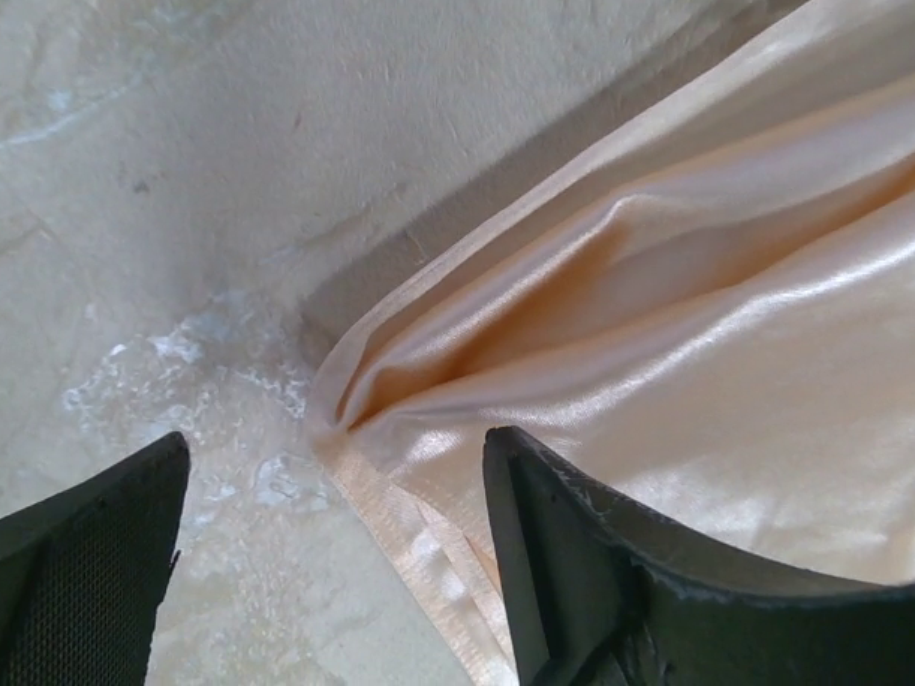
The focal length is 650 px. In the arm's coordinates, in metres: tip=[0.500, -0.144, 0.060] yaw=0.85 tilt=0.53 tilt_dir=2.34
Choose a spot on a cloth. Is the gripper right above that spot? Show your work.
Cloth: pixel (742, 267)
Going straight down, the gripper lands at: (345, 402)
Gap right in the picture ≈ 0.108 m
Gap up in the picture ≈ 0.033 m
Picture right, in the arm's axes = (cos(yaw), sin(yaw)) = (cos(0.85), sin(0.85)) = (0.660, 0.751)
Picture up, in the arm's axes = (-sin(yaw), cos(yaw)) = (-0.751, 0.660)
Move = gap right × picture right + gap up × picture up = 0.108 × (0.660, 0.751) + 0.033 × (-0.751, 0.660) = (0.046, 0.103) m
Goal = tip + move = (0.500, -0.144) + (0.046, 0.103) = (0.546, -0.041) m
Length of the move = √(0.046² + 0.103²) = 0.113 m
Lined up (within 0.02 m)? 0.113 ≥ 0.02, so no
